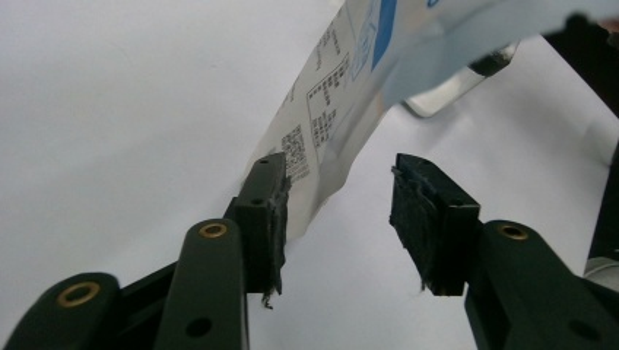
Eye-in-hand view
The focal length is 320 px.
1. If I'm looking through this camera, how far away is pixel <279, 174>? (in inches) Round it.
Approximately 4 in.
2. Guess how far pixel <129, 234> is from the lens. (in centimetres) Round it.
Approximately 15 cm.
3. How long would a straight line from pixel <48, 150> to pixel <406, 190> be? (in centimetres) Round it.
Approximately 17 cm.
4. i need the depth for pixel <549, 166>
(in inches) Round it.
Approximately 14 in.
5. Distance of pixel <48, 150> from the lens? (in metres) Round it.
Approximately 0.16 m.
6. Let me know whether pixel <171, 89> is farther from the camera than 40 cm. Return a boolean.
False
